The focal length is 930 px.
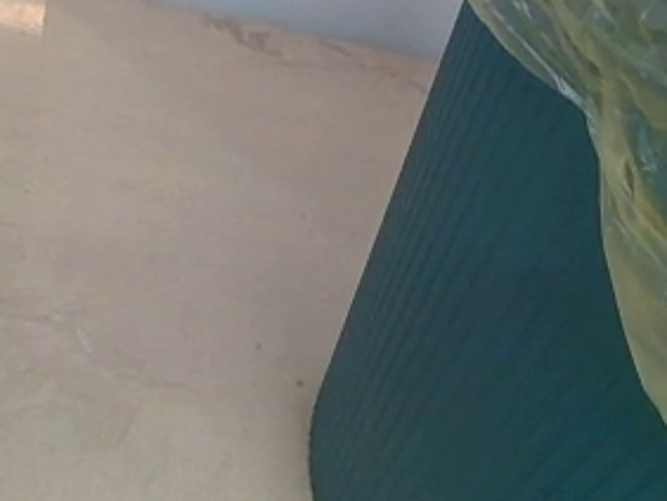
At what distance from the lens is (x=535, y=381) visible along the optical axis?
0.24 m

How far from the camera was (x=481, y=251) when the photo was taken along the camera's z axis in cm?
24.8

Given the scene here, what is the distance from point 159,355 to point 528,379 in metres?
0.21

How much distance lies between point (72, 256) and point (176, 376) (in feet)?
0.25

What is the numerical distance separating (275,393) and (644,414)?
222mm

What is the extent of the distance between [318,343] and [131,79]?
0.19 m

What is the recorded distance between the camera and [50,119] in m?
0.48

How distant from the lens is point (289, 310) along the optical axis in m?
0.45

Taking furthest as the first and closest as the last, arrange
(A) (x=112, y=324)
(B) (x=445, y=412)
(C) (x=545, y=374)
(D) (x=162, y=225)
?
1. (D) (x=162, y=225)
2. (A) (x=112, y=324)
3. (B) (x=445, y=412)
4. (C) (x=545, y=374)

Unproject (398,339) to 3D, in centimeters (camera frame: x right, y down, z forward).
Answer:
(2.1, 2.8, 30.2)

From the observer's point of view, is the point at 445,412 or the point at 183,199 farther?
the point at 183,199

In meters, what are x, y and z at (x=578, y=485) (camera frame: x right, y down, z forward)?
(0.064, 0.060, 0.250)

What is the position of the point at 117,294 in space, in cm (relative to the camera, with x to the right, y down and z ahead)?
(-9.9, 1.9, 42.6)

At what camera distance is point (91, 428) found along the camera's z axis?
1.251ft

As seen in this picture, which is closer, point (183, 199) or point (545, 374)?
point (545, 374)

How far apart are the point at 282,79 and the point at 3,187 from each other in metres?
0.19

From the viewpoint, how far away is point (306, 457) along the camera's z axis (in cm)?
40.2

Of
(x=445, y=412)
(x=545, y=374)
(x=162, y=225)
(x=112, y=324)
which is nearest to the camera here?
(x=545, y=374)

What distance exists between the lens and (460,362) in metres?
0.27

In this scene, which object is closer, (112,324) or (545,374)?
(545,374)

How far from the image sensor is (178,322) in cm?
42.5

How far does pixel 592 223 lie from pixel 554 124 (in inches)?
0.93

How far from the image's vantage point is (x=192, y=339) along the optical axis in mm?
422
